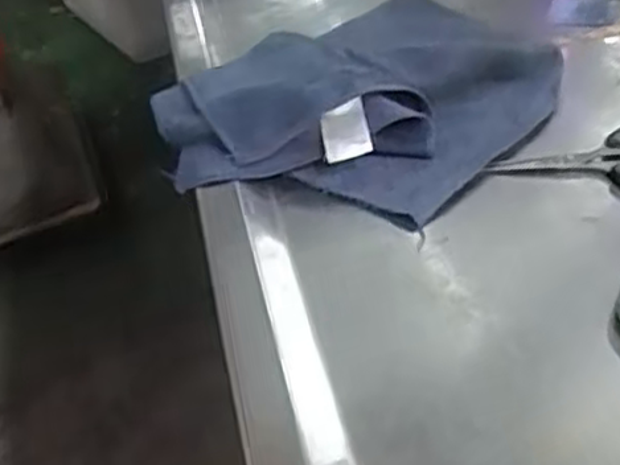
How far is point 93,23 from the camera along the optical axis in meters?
2.35

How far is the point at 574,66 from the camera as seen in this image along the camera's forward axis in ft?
2.12

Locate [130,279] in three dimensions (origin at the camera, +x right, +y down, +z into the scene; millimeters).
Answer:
(-311, 80, 1635)

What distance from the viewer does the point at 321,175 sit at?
565 millimetres

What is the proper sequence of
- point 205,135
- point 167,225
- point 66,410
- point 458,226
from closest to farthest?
point 458,226 < point 205,135 < point 66,410 < point 167,225

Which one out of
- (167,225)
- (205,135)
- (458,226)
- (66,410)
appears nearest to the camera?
(458,226)

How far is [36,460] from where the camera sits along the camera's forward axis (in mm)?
1181

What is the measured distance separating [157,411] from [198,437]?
82 mm

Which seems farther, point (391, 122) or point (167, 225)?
point (167, 225)

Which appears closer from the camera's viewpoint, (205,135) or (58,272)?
(205,135)

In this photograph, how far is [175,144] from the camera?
59.1 cm

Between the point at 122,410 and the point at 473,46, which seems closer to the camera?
the point at 473,46

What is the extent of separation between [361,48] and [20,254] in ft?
3.62

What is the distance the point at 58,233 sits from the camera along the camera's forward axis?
5.229 feet

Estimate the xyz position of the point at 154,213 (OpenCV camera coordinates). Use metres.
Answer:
(-0.264, -0.034, 1.582)

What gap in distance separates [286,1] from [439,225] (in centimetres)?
36.3

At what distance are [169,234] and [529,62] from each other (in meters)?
1.08

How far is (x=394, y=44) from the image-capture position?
2.149 feet

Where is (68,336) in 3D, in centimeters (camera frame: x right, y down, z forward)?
(-42.0, 17.9, 165.5)

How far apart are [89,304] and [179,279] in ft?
0.53

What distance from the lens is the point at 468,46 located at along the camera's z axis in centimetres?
60.5

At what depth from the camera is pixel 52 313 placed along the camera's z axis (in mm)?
1645

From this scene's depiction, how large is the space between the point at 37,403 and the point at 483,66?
0.86 m
